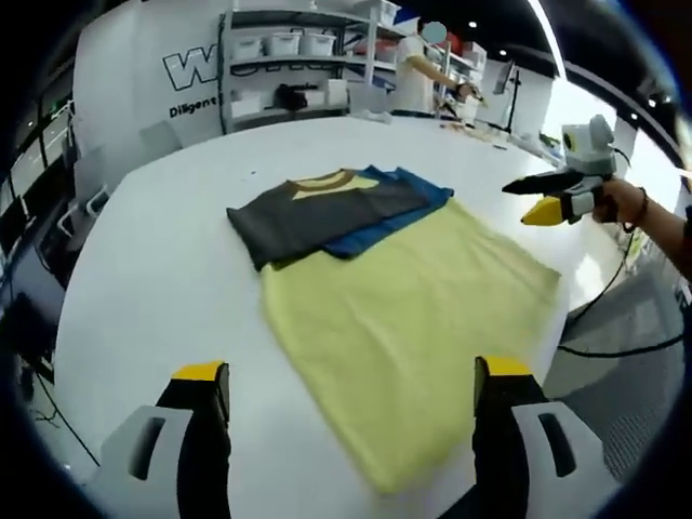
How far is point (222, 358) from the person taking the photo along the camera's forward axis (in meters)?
0.16

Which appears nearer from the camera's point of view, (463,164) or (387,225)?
(387,225)

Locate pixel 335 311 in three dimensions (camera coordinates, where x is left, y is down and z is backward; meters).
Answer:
(0.014, 0.048, -0.206)

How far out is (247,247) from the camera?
0.866 ft

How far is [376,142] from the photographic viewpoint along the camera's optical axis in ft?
2.17

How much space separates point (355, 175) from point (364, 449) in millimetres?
423

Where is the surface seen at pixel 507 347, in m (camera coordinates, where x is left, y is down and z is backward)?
(-0.157, 0.089, -0.179)

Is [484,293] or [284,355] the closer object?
[284,355]

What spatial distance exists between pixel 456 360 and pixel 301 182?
14.32 inches

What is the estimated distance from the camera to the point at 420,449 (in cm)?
11.8

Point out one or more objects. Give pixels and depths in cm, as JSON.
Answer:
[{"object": "yellow garment", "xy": [406, 314], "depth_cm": 20.8}, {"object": "white table", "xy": [162, 249], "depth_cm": 25.3}]

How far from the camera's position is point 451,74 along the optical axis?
2.55 metres

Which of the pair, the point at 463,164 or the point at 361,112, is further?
the point at 361,112

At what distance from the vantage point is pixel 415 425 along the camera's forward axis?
133 millimetres

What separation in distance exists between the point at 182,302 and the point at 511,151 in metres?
1.56

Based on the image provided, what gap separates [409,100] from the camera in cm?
127.9

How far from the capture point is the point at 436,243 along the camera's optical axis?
0.29 metres

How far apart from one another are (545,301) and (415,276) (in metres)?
0.19
